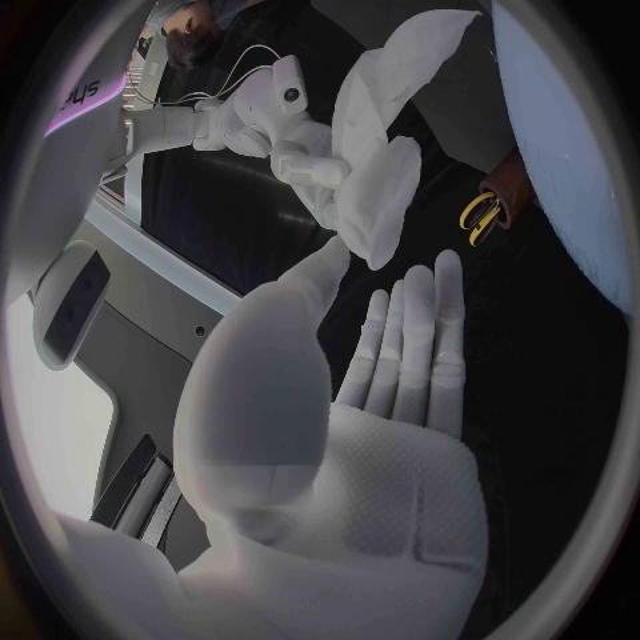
(1) what depth is the spot at pixel (x=162, y=340) at
Report lengths in cm.
Solution: ~112 cm
(2) what depth is the spot at pixel (x=223, y=259) at
Report lengths in cm.
Solution: ~138 cm
(3) what depth is the spot at pixel (x=211, y=322) at
Report lengths in cm.
Solution: ~145 cm
(4) what depth is the spot at pixel (x=286, y=247) at
Report lengths in cm.
Solution: ~127 cm
(5) what depth is the spot at pixel (x=190, y=250) at
Report lengths in cm.
Solution: ~131 cm
(6) what depth is the spot at pixel (x=175, y=298) at
Report lengths in cm.
Solution: ~130 cm
(7) Is distance camera to the spot at pixel (x=172, y=312) smaller than 60 cm? True or false?
Solution: False
(8) Distance of the spot at pixel (x=162, y=340) relative to the spot at pixel (x=190, y=250)? Report lengths in cm.
Solution: ~67 cm
